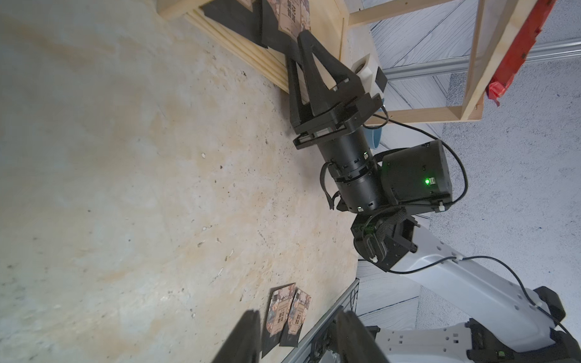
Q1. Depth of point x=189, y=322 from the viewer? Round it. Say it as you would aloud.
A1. Twenty centimetres

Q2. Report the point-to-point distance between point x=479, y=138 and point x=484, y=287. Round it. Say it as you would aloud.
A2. Fifty-eight centimetres

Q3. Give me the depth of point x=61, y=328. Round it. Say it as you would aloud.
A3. Twelve centimetres

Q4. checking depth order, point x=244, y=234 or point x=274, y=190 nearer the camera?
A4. Point x=244, y=234

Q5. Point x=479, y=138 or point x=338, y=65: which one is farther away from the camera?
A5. Point x=479, y=138

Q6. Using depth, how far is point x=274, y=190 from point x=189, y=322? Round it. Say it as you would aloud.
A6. Seventeen centimetres

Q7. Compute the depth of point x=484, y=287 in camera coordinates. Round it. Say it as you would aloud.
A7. Twenty-six centimetres

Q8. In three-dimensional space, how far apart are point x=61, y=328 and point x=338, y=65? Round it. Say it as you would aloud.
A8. Twenty-nine centimetres

